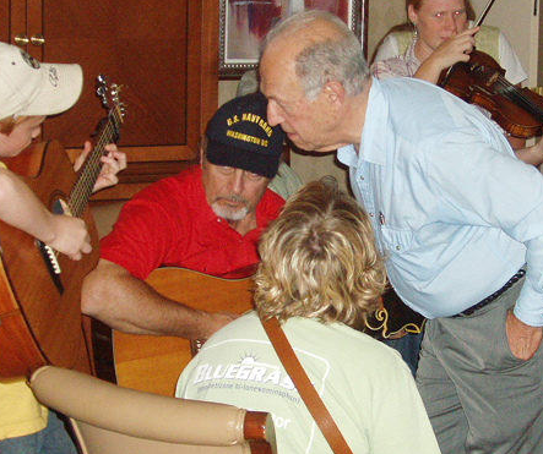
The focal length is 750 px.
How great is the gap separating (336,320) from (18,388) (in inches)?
29.3

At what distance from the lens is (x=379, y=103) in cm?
162

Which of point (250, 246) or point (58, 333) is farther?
point (250, 246)

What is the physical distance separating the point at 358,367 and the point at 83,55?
1.79 m

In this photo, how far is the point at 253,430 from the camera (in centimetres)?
96

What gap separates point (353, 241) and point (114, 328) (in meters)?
0.94

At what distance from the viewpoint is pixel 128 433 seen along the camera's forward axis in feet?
3.42

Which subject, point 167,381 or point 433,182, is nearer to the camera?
point 433,182

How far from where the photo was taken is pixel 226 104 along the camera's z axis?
84.8 inches

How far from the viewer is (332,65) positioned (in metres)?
1.57

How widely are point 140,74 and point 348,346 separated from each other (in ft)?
5.68

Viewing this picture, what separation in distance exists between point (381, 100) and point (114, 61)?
4.30 ft

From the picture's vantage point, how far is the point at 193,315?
6.74 feet

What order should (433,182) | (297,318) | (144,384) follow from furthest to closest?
(144,384) → (433,182) → (297,318)

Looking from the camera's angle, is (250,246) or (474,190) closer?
(474,190)

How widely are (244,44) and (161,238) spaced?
159cm

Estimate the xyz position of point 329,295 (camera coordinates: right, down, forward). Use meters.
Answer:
(0.10, 0.11, 1.25)

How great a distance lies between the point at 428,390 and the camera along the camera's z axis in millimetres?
1944

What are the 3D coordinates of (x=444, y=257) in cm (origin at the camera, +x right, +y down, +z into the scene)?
(38, 7, 164)

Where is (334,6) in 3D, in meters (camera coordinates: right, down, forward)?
(0.30, -1.04, 3.55)

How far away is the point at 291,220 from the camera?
1313 mm

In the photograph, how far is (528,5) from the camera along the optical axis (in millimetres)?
4156

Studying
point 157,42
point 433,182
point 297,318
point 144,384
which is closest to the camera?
point 297,318
